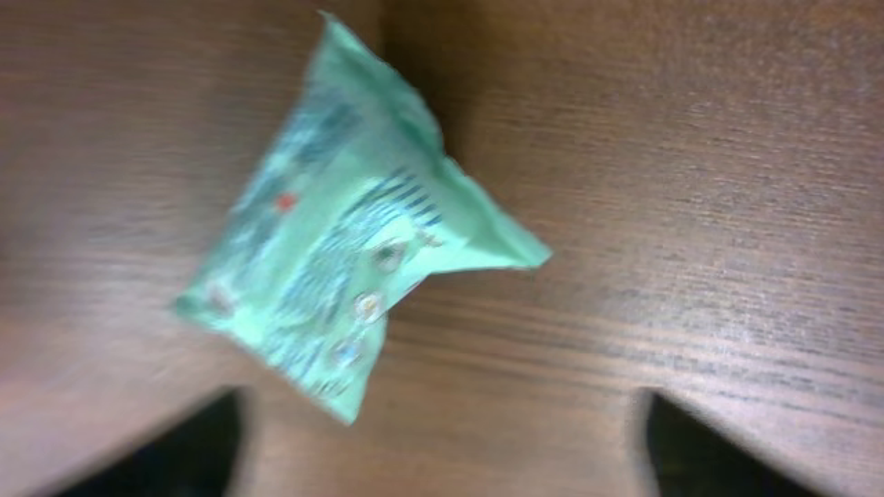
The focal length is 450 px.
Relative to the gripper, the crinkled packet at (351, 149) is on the left.
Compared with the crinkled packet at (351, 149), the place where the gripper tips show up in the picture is lower.
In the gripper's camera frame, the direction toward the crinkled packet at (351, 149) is up.
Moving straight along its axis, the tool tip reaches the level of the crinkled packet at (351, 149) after 3.0 centimetres.
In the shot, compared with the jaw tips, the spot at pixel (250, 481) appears lower.
